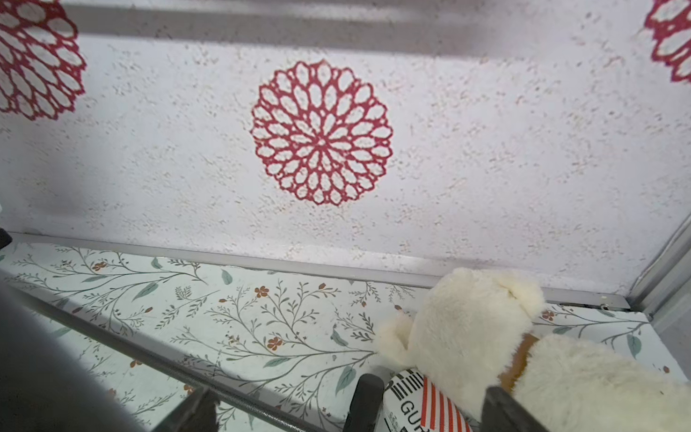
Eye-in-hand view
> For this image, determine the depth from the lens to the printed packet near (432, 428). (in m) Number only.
0.263
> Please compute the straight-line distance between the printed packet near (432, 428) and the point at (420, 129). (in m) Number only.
0.279
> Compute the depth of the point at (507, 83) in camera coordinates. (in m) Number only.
0.319
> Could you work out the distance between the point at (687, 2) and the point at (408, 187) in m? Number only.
0.282
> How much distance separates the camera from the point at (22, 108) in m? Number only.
0.397
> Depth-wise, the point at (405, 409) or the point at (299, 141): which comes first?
point at (405, 409)
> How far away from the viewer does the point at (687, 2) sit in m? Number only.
0.266
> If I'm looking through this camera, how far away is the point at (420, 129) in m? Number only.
0.358
